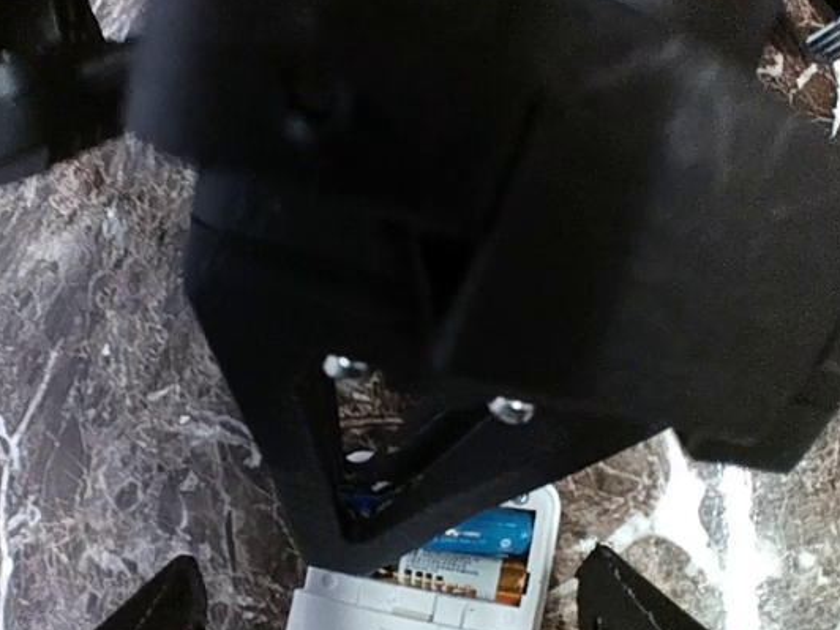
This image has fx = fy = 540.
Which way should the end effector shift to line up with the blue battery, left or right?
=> Right.
